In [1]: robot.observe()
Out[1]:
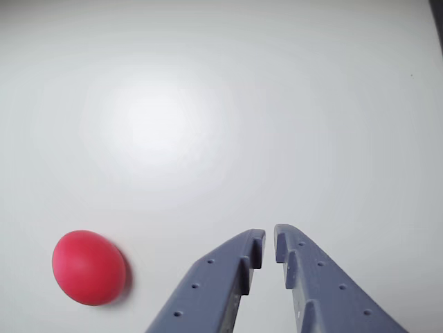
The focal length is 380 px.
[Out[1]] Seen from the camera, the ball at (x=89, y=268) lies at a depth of 0.263m.
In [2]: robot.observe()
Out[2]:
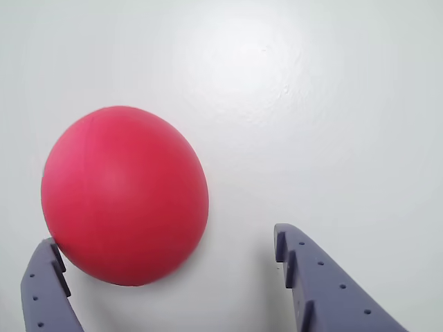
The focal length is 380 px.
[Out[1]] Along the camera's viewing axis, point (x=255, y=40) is 0.343m out.
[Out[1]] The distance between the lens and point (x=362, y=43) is 0.346m.
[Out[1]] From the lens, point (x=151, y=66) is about 0.337m away.
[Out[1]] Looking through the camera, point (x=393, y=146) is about 0.335m away.
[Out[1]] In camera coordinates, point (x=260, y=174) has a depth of 0.328m.
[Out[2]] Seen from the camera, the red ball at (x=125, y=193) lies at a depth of 0.113m.
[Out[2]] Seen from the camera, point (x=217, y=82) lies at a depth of 0.187m.
